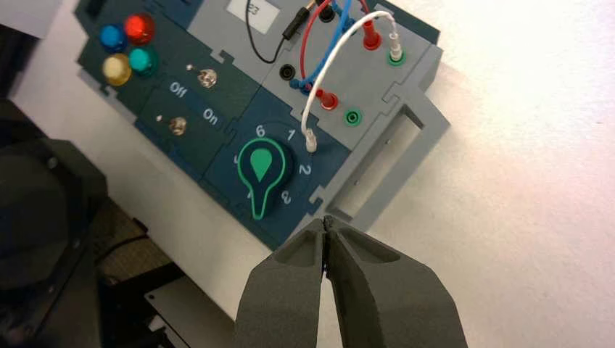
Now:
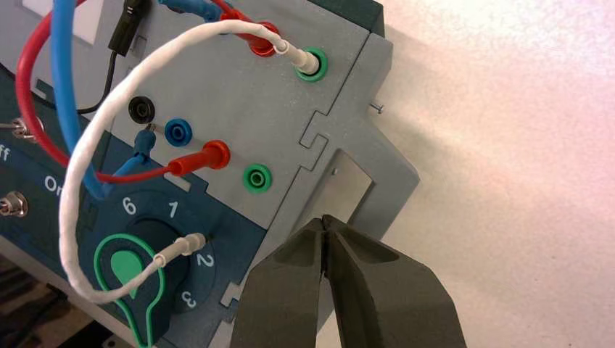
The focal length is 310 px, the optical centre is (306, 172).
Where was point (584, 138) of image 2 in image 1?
[555, 140]
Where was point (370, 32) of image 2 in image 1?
[431, 43]
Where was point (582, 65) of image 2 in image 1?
[553, 95]
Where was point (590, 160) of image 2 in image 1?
[558, 155]
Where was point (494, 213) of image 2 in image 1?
[494, 186]
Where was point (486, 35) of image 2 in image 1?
[496, 70]
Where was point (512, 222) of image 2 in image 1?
[506, 193]
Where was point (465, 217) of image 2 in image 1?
[474, 187]
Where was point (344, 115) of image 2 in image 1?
[414, 86]
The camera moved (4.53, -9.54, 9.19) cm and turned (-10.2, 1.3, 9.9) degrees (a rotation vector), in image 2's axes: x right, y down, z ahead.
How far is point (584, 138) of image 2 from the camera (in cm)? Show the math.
Match in image 1: (555, 140)
Lens distortion: small
With the camera's turn undone = (555, 140) rotated by (10.2, -1.3, -9.9) degrees = (541, 40)
Disparity in y = 40 − 138 = -98 px
Pixels from centre = 40 − 172 = -132 px
Depth = (focal length × move down − pixels from centre × move ahead) / disparity = (310 × (-9.54) − (-132) × 9.19) / (-98) = (-2957.4 − (-1213.08)) / (-98) = -1744.32 / (-98) = 17.8 cm
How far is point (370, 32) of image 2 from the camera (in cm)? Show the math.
Match in image 1: (431, 43)
Lens distortion: small
With the camera's turn undone = (431, 43) rotated by (10.2, -1.3, -9.9) degrees = (404, -48)
Disparity in y = -48 − 32 = -80 px
Pixels from centre = -48 − 172 = -220 px
Depth = (focal length × move down − pixels from centre × move ahead) / disparity = (310 × (-9.54) − (-220) × 9.19) / (-80) = (-2957.4 − (-2021.8)) / (-80) = -935.6 / (-80) = 11.7 cm
